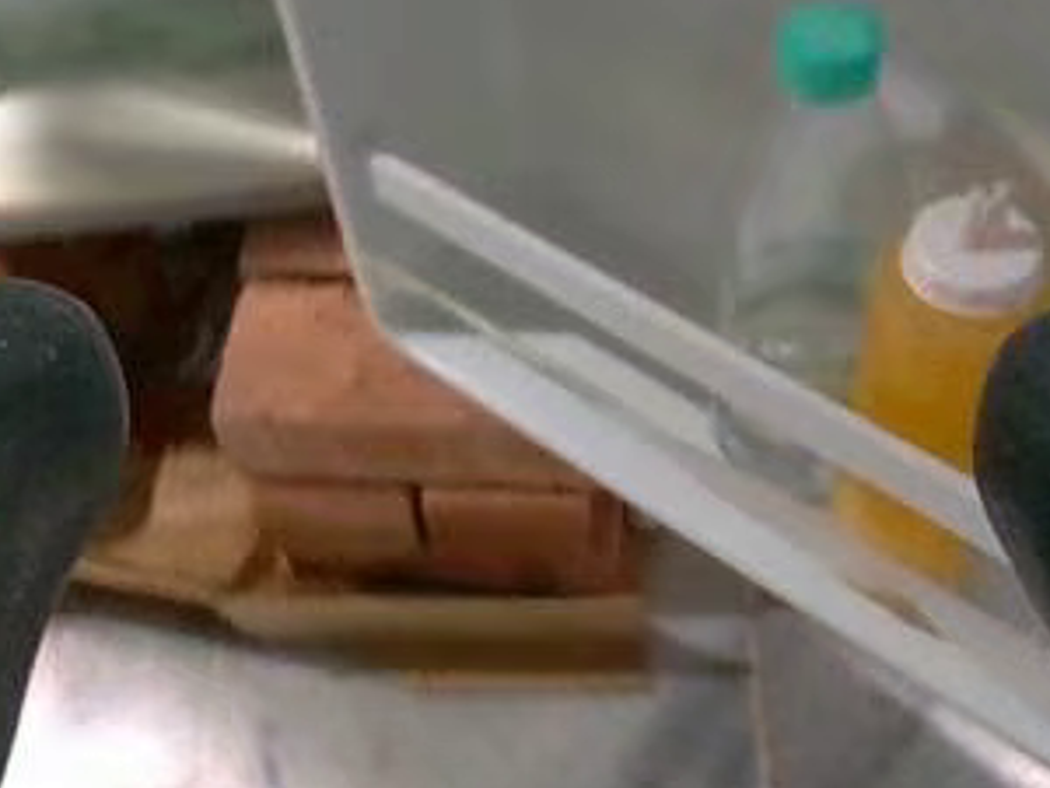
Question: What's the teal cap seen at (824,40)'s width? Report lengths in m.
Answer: 0.028 m

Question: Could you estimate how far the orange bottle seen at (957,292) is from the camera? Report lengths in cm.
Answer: 39.1 cm

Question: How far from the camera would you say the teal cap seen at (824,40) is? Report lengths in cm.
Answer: 38.6 cm

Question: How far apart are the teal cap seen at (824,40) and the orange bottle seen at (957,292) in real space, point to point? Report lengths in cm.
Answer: 7.8 cm

